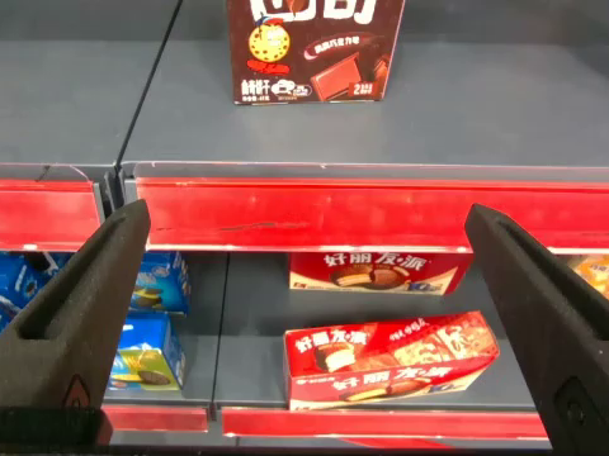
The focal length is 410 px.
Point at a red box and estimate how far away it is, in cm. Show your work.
Location: (372, 361)
Edges: (289, 371), (498, 350)
Size in the image = sqrt((498 - 289)**2 + (371 - 350)**2) = 210 px
True size ~ 22.6 cm
Depth = focal length * true size / size in the image = 410 * 22.6 / 210 = 44.1 cm
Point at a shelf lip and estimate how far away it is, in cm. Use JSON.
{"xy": [248, 422], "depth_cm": 51.7}
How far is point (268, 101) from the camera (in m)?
0.25
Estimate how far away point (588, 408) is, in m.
0.07
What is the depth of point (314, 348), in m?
0.45
